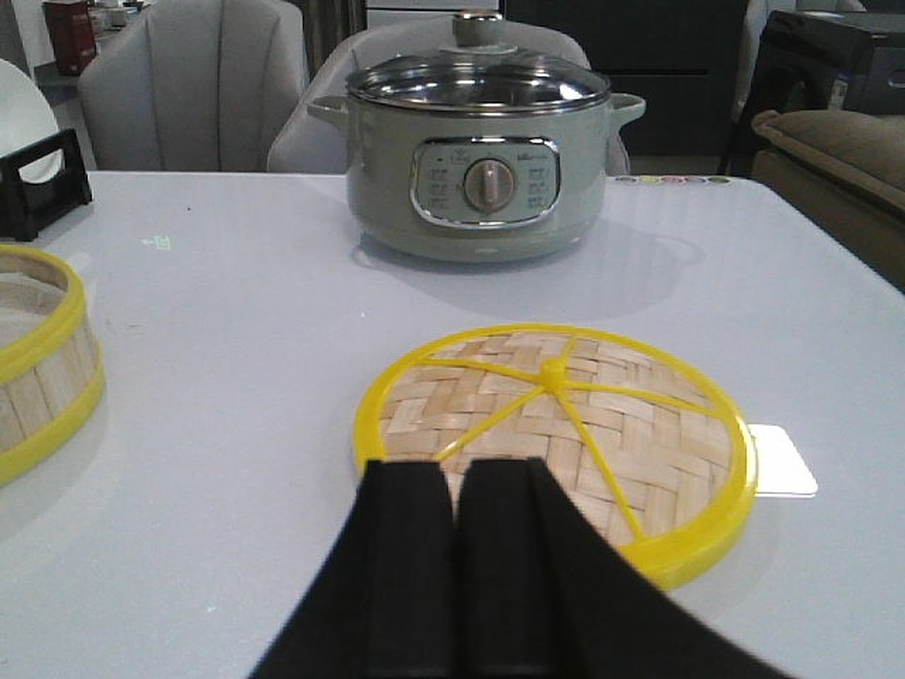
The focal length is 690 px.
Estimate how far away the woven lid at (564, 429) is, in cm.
38.7
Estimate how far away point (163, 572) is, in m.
0.32
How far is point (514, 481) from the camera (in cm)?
10.9
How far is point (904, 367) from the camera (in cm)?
48.5
